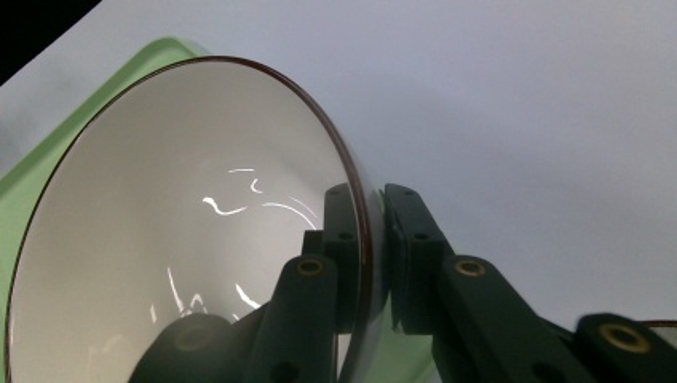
Prompt: the depth at the spot at pixel (615, 99)?
A. 19.6 centimetres
B. 29.9 centimetres
Response: A

Prompt: Estimate how far from the lens the bowl at (192, 232) is.
A. 70.2 centimetres
B. 33.3 centimetres
C. 7.5 centimetres
D. 15.8 centimetres
Response: D

Prompt: distance from the spot at pixel (146, 222) to the bowl at (192, 232)?
A. 4.0 centimetres
B. 2.0 centimetres
Response: B

Prompt: Depth reading at the spot at pixel (254, 134)?
A. 2.3 centimetres
B. 6.9 centimetres
C. 11.8 centimetres
D. 4.0 centimetres
Response: C

Prompt: Depth to the spot at pixel (452, 90), please.
A. 23.1 centimetres
B. 40.6 centimetres
Response: A

Prompt: i need the depth for the spot at pixel (409, 232)
A. 3.5 centimetres
B. 15.6 centimetres
C. 1.7 centimetres
D. 7.4 centimetres
Response: D

